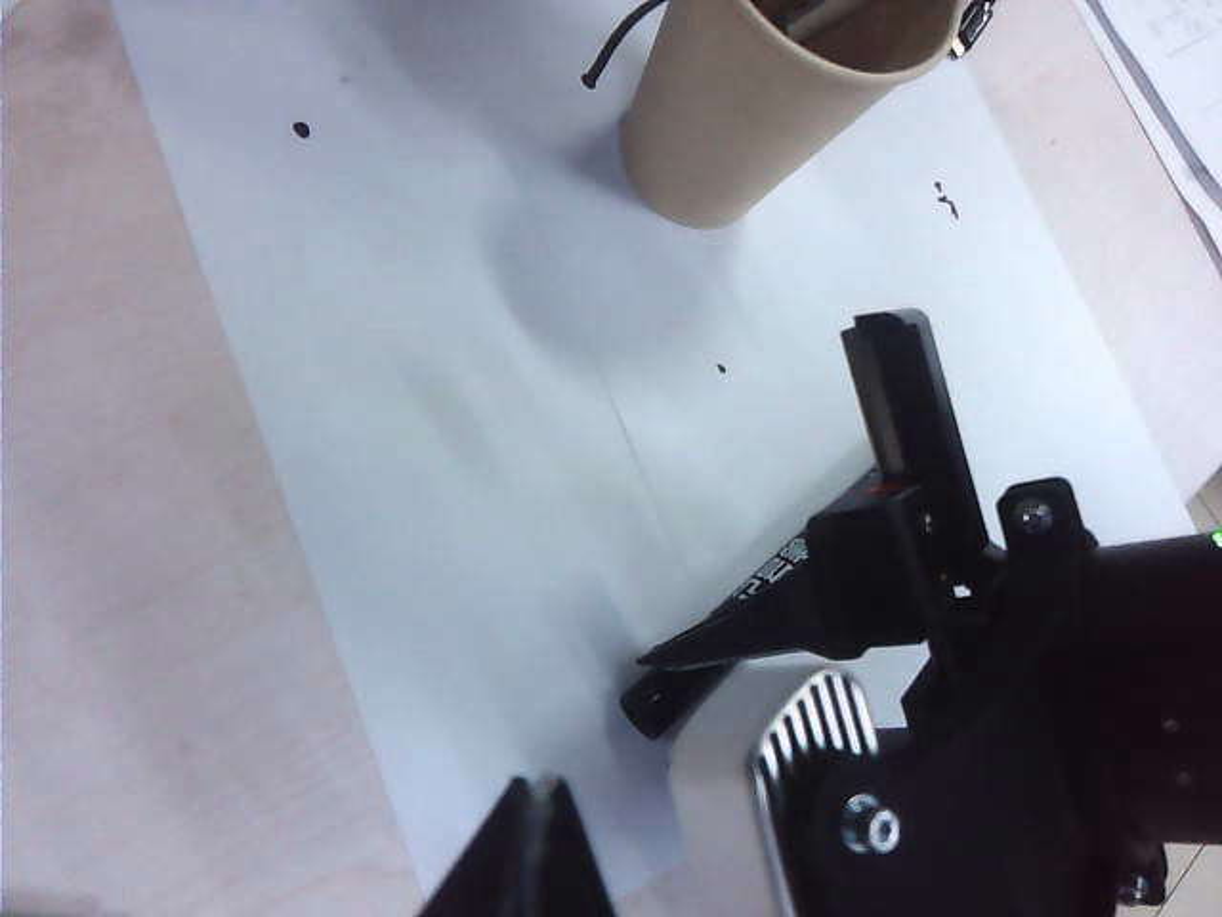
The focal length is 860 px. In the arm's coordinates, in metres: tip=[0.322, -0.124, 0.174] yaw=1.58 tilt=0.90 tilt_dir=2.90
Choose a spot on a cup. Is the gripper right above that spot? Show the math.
Cup: at (739, 100)
Going straight down, the gripper lands at: (415, 786)
Gap right in the image ≈ 0.058 m
Gap up in the image ≈ 0.170 m
Image right, in the arm's axes = (cos(yaw), sin(yaw)) = (cos(1.58), sin(1.58)) = (-0.009, 1.000)
Image up, in the arm's axes = (-sin(yaw), cos(yaw)) = (-1.000, -0.009)
Move = gap right × image right + gap up × image up = 0.058 × (-0.009, 1.000) + 0.170 × (-1.000, -0.009) = (-0.171, 0.056) m
Goal = tip + move = (0.322, -0.124) + (-0.171, 0.056) = (0.151, -0.068) m
Distance to move = √((-0.171)² + 0.056²) = 0.180 m
Lined up (within 0.02 m)? 0.180 ≥ 0.02, so no
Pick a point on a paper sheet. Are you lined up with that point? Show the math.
Paper sheet: at (527, 472)
Going straight down, the gripper lands at: (415, 786)
Gap right in the image ≈ 0.023 m
Gap up in the image ≈ 0.087 m
Image right, in the arm's axes = (cos(yaw), sin(yaw)) = (cos(1.58), sin(1.58)) = (-0.009, 1.000)
Image up, in the arm's axes = (-sin(yaw), cos(yaw)) = (-1.000, -0.009)
Move = gap right × image right + gap up × image up = 0.023 × (-0.009, 1.000) + 0.087 × (-1.000, -0.009) = (-0.087, 0.022) m
Goal = tip + move = (0.322, -0.124) + (-0.087, 0.022) = (0.235, -0.102) m
Distance to move = √((-0.087)² + 0.022²) = 0.090 m
Lined up (within 0.02 m)? 0.090 ≥ 0.02, so no
